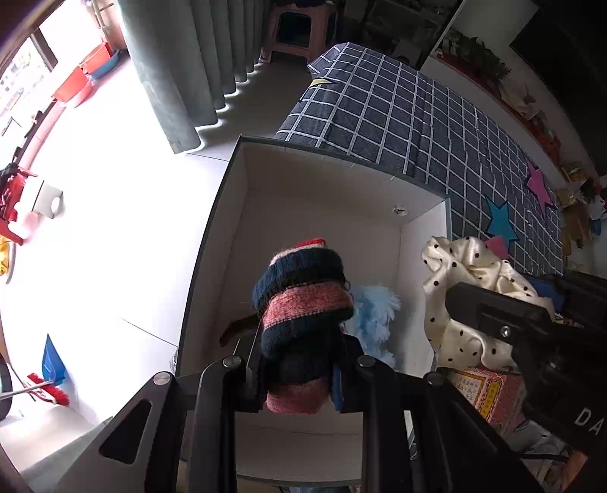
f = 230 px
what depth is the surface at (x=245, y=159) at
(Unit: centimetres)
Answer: 19.7 centimetres
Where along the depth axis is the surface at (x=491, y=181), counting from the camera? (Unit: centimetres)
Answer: 32.1 centimetres
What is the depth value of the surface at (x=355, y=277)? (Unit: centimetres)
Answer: 25.7 centimetres
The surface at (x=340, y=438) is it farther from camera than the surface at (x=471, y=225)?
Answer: No
